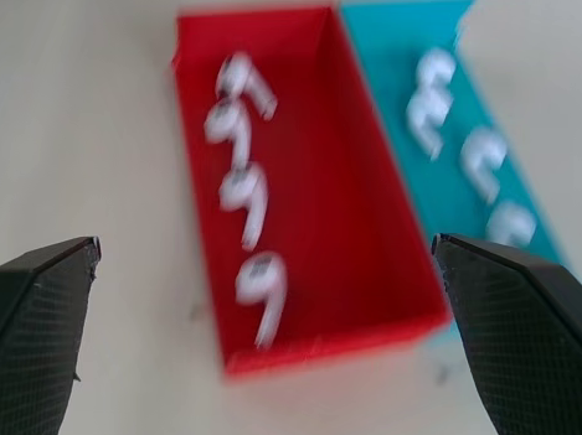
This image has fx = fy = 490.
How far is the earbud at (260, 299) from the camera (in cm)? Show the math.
True size ≈ 1.9 cm
Edge pixels: (237, 299), (284, 299)
Size in the image = 284 - 237 = 47 px
Depth = focal length · true size / size in the image = 490 · 1.9 / 47 = 19.8 cm
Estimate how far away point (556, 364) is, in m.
0.07
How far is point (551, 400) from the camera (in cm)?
6.6
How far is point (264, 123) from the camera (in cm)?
23.6
